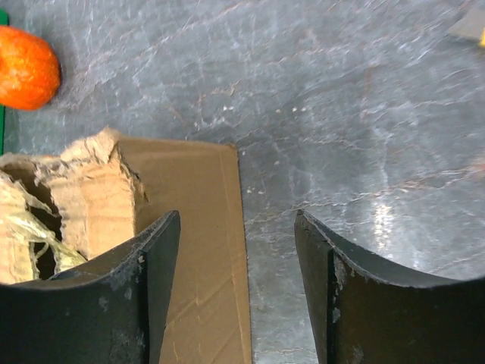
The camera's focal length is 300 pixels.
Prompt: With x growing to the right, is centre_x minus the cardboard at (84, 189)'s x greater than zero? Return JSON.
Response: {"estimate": "yes"}

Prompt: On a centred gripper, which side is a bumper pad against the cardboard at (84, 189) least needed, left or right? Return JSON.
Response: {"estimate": "right"}

